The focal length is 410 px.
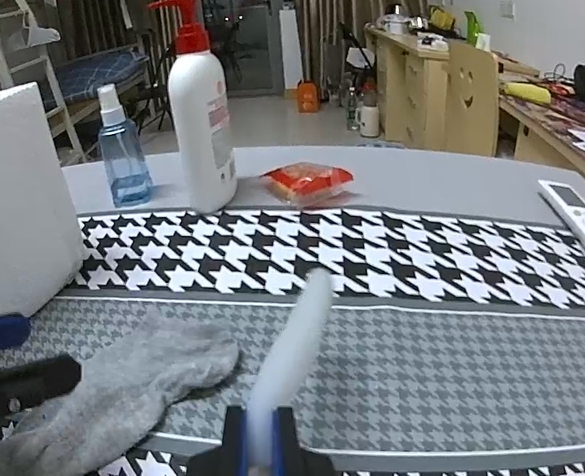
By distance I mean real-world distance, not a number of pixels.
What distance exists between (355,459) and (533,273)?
220 millimetres

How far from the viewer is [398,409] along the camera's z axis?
0.197m

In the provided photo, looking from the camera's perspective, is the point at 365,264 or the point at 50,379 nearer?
the point at 50,379

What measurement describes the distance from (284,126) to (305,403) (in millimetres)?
2946

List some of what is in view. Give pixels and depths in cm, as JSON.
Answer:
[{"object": "pump bottle", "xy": [201, 125], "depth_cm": 33.3}, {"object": "houndstooth cloth", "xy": [425, 272], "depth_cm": 29.4}, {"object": "white foam strip", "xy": [298, 339], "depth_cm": 14.1}]

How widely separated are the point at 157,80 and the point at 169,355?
151.29 inches

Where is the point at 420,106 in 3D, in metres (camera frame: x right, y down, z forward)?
(0.579, -0.610, 1.749)

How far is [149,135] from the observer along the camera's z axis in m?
3.065

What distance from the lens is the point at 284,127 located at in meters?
2.999

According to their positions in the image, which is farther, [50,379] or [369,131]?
[369,131]

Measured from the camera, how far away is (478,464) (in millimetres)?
165

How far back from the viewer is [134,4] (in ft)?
9.575

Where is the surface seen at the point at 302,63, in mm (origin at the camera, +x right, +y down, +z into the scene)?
(113, -1620, 3561)

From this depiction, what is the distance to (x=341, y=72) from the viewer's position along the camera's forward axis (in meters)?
3.224

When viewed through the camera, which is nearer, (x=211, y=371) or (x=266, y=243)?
(x=211, y=371)

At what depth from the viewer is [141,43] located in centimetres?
327.3

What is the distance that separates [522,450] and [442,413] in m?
0.051

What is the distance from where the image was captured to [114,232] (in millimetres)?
364
